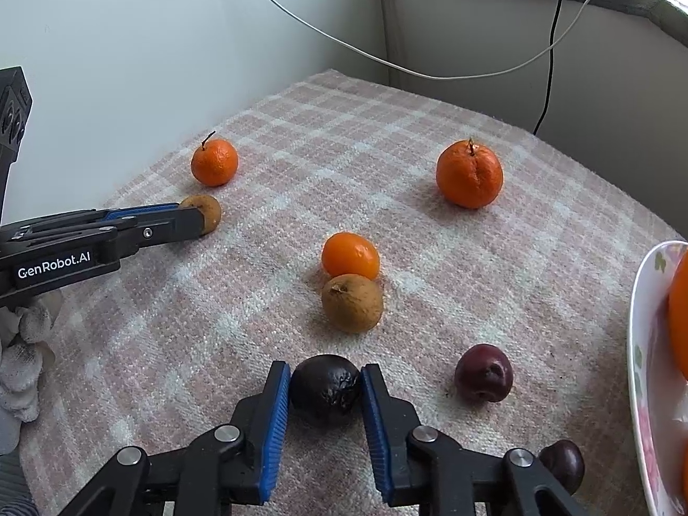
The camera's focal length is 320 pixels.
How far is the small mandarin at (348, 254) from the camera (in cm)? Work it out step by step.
Physical size ≈ 2.7 cm
Edges: (321, 253), (379, 257)
Size in pixels = √((379 - 321)² + (257 - 253)²) = 58 px
Distance from the camera = focal length · physical size / size in pixels = 320 · 2.7 / 58 = 14.9 cm
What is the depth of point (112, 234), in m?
0.11
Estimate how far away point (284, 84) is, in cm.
32.8
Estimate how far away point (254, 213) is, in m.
0.20
